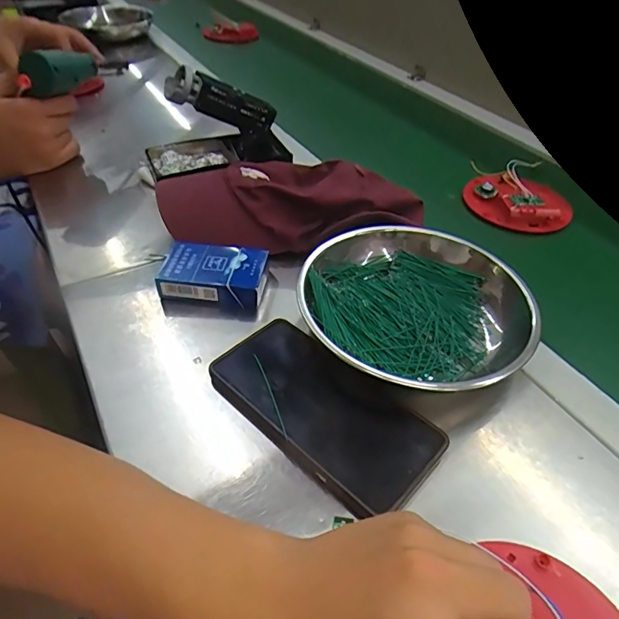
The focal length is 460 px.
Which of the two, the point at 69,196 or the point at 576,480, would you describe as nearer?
the point at 576,480

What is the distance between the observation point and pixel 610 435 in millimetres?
329

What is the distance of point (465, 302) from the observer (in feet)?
1.351

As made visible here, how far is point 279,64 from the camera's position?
3.930ft

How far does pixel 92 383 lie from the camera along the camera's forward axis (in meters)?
0.341

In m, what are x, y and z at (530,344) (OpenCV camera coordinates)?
(0.164, 0.026, 0.341)

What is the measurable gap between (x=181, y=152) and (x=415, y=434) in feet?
1.526

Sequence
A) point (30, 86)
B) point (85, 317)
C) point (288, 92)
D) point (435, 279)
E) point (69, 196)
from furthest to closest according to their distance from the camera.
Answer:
point (288, 92) > point (69, 196) > point (30, 86) > point (435, 279) > point (85, 317)

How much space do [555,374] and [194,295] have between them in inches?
11.98

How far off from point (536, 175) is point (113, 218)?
586 mm

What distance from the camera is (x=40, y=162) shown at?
1.857ft

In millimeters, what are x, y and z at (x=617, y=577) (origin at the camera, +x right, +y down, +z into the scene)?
(174, 151, 261)

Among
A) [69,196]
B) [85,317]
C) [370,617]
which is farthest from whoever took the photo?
[69,196]

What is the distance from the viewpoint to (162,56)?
102.1 cm

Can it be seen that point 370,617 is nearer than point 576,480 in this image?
Yes

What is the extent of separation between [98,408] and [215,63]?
1047mm

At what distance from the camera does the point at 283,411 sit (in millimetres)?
316

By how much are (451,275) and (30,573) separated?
1.235ft

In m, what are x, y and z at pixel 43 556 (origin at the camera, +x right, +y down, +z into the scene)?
(-0.141, 0.130, 0.243)

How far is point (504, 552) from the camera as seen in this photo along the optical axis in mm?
263

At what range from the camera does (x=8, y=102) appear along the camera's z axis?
1.721 ft

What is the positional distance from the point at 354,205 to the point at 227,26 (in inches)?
32.85

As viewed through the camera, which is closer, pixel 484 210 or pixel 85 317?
pixel 85 317
